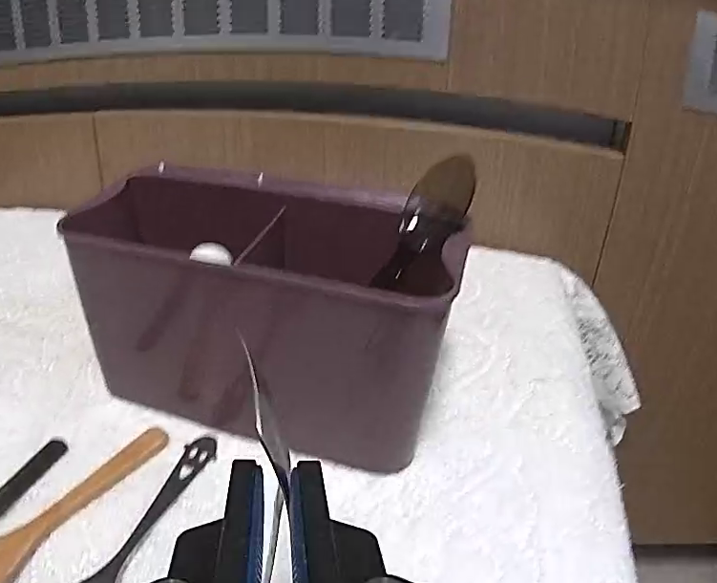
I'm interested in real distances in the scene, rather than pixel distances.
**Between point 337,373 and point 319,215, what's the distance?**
about 8.9 centimetres

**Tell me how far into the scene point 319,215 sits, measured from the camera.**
about 29.8 centimetres

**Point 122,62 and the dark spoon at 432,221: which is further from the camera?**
point 122,62

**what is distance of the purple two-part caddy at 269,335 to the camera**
about 24.7 centimetres

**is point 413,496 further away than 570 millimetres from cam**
no

